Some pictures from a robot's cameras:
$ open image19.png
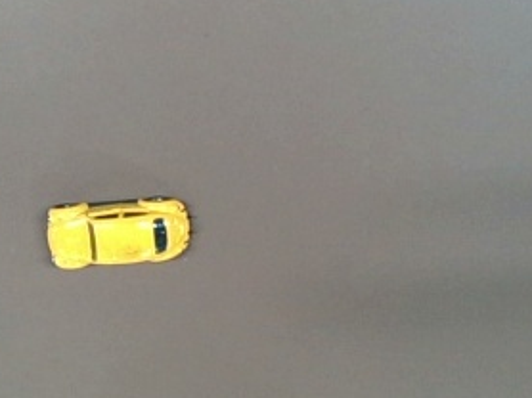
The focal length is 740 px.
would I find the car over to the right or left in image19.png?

left

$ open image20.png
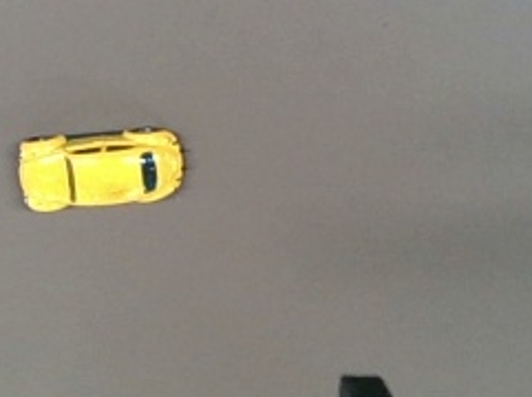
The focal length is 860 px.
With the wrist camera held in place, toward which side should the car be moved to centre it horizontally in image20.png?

right

